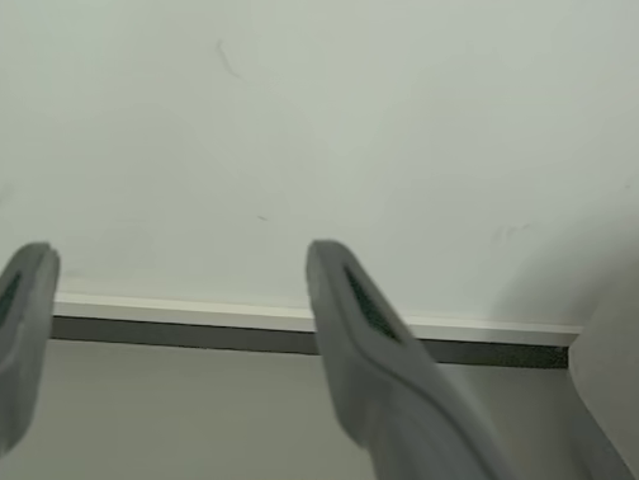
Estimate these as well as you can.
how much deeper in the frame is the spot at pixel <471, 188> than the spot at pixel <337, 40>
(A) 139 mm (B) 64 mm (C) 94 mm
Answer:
A
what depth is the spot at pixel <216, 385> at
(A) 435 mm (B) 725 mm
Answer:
B
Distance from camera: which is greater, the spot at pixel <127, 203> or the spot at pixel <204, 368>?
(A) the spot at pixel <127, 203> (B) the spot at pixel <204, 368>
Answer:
B
